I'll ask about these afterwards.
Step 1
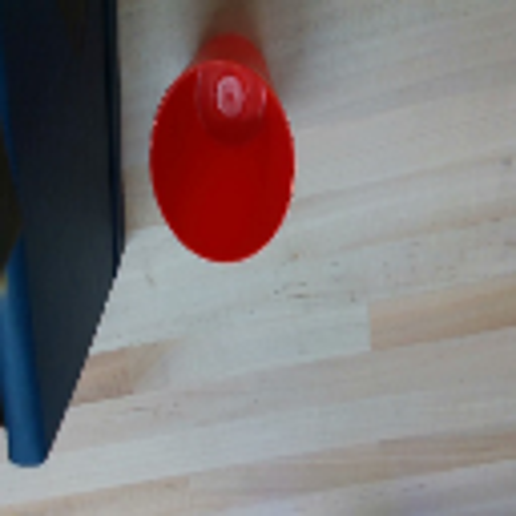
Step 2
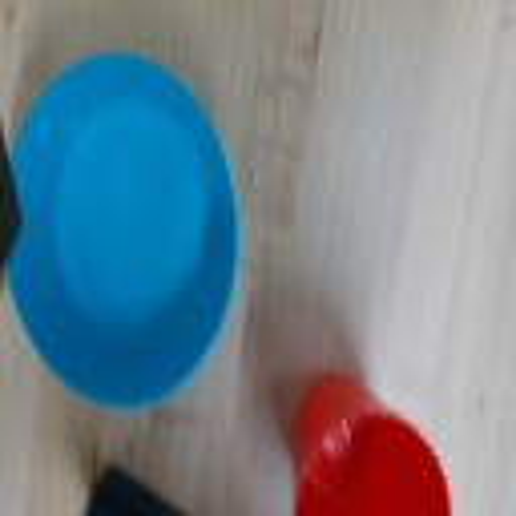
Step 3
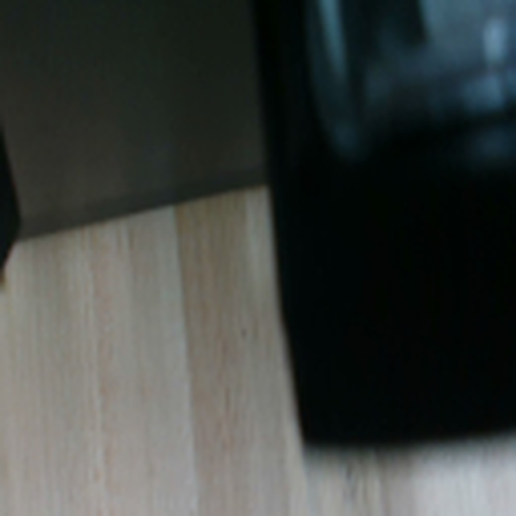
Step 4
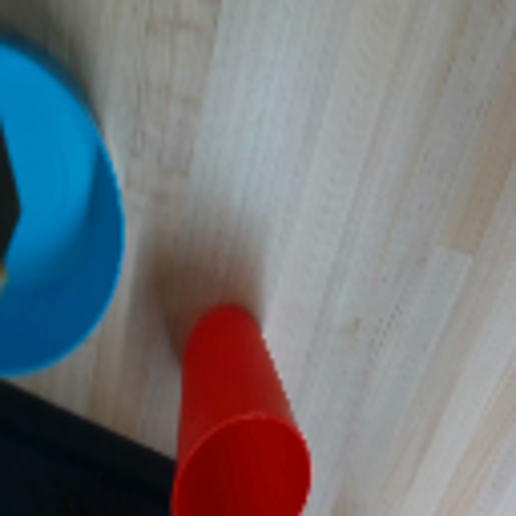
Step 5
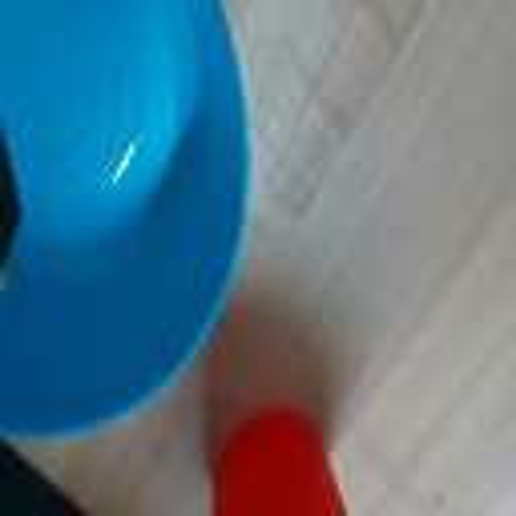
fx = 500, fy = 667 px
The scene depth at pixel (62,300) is 17.1 centimetres.
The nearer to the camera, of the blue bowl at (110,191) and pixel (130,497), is the blue bowl at (110,191).
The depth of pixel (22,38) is 15.8 centimetres.
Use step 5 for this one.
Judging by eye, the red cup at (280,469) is 18.8 centimetres from the camera.
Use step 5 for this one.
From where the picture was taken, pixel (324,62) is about 17.0 centimetres away.
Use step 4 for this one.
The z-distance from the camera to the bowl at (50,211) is 27.6 centimetres.
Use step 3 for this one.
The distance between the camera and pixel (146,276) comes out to 17.3 centimetres.
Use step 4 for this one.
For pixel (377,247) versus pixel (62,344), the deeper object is pixel (377,247).
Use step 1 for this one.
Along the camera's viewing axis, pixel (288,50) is 30.8 centimetres out.
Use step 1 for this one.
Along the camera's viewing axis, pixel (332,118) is 32.4 centimetres out.
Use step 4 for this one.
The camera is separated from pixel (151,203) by 28.3 centimetres.
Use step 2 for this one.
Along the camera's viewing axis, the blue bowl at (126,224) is 29.6 centimetres out.
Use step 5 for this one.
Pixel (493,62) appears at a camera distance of 17.6 centimetres.
